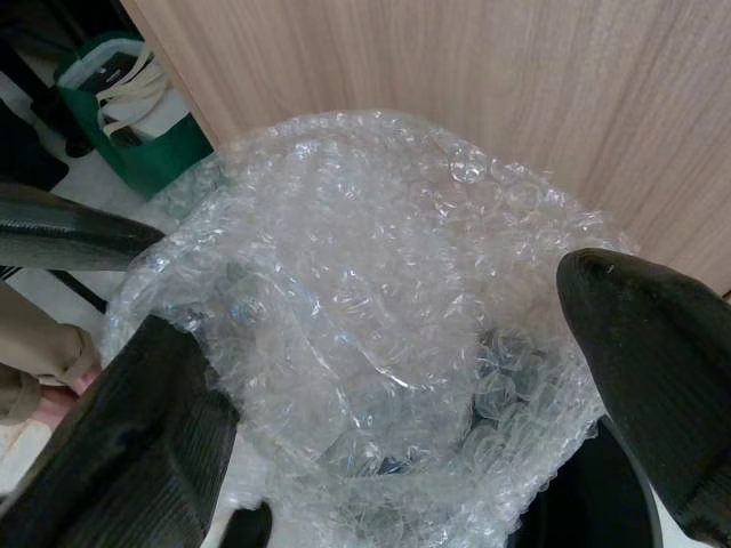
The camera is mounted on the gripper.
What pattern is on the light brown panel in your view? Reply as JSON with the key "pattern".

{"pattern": "wood grain"}

Which of the point at x=564, y=262 and the point at x=635, y=204 is at the front, depth-wise?

the point at x=564, y=262

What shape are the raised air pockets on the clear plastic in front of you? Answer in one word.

round

Is the point at x=422, y=260 less than 30 cm from the camera?

yes

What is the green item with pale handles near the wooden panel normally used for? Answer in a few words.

Carrying things

camera to the point at x=621, y=16 longer than camera to the bubble wrap seen at x=377, y=308?

yes

